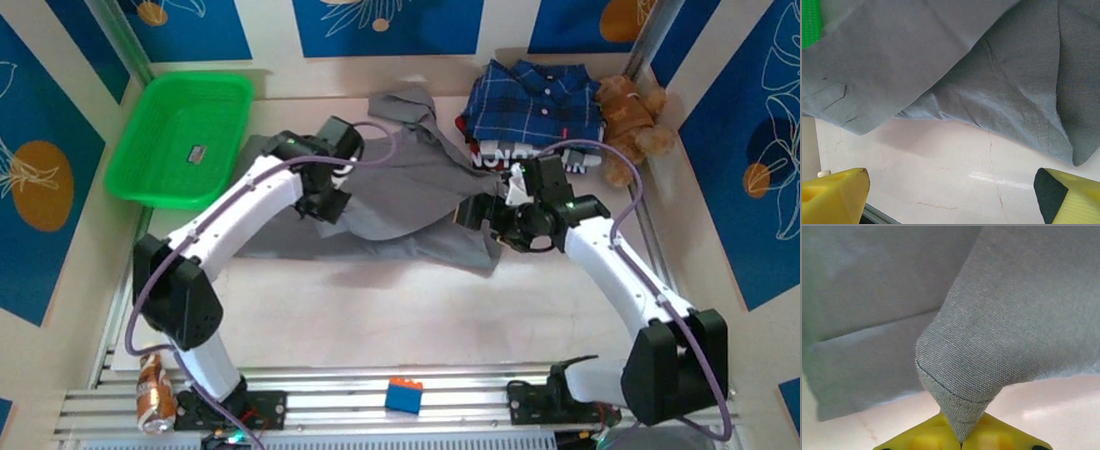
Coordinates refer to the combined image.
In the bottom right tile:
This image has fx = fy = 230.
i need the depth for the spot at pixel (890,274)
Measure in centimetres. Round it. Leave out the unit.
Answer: 26
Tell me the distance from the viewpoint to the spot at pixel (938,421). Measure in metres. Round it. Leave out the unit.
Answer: 0.08
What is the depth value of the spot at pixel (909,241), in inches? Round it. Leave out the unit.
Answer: 10
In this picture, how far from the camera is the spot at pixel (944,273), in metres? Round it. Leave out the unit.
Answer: 0.24
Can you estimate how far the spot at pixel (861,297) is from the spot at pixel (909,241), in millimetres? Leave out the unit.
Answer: 90
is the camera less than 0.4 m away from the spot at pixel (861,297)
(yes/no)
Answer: yes
